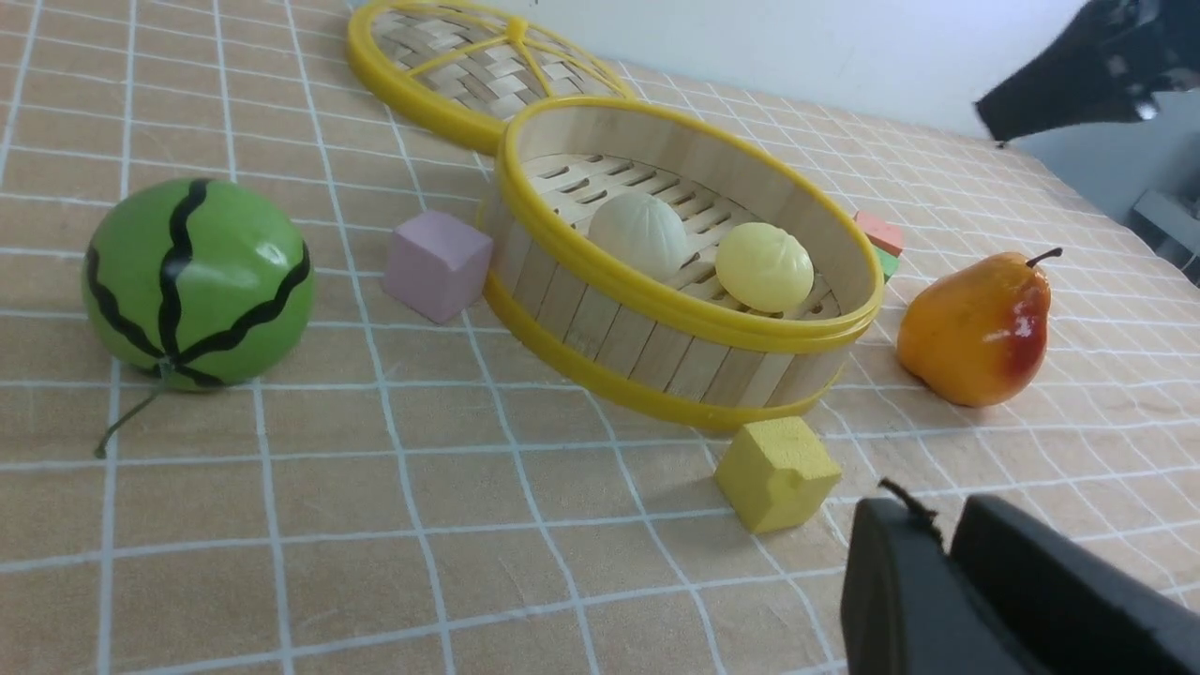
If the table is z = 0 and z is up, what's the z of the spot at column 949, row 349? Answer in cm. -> 3.9
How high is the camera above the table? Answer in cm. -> 24.4
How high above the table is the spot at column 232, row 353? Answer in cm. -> 3.4
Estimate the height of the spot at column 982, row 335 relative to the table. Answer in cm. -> 5.5
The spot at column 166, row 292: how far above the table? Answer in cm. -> 5.4
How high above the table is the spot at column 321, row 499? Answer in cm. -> 0.0
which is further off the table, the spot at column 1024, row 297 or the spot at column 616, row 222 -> spot at column 1024, row 297
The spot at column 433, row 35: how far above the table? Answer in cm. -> 3.3
